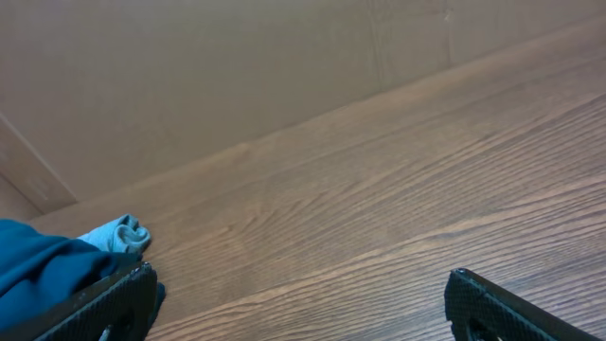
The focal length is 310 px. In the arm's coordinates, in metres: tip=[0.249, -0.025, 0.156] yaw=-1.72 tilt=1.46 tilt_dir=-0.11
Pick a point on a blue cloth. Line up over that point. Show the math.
Blue cloth: pixel (51, 264)
Going straight down, the gripper lands: below the image
Gap right in the image ~ -0.248 m
Gap up in the image ~ 0.115 m
Image right, in the arm's axes = (cos(yaw), sin(yaw)) = (cos(-1.72), sin(-1.72)) = (-0.149, -0.989)
Image up, in the arm's axes = (-sin(yaw), cos(yaw)) = (0.989, -0.149)
Move = gap right * image right + gap up * image up = -0.248 * (-0.149, -0.989) + 0.115 * (0.989, -0.149) = (0.151, 0.228) m
Target = tip + move = (0.249, -0.025) + (0.151, 0.228) = (0.400, 0.203) m
Length of the move = sqrt(0.151**2 + 0.228**2) = 0.273 m
Already lined up (within 0.02 m)? 0.273 >= 0.02, so no
